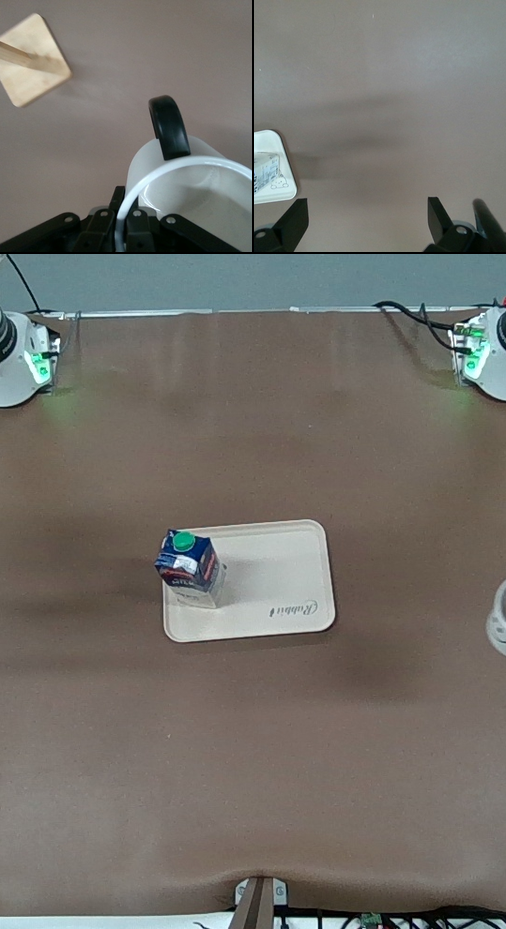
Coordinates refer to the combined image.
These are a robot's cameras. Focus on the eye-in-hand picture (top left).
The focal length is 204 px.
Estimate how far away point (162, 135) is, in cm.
11.4
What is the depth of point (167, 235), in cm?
10.4
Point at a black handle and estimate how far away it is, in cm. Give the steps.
Pixel: (168, 126)
Endpoints: (161, 96), (176, 157)
Apparent span = √((176 - 161)² + (157 - 96)²) = 63 px
Actual span ≈ 3.8 cm
Distance = focal length · actual span / apparent span = 204 · 3.8 / 63 = 12.3 cm
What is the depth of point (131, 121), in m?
0.46
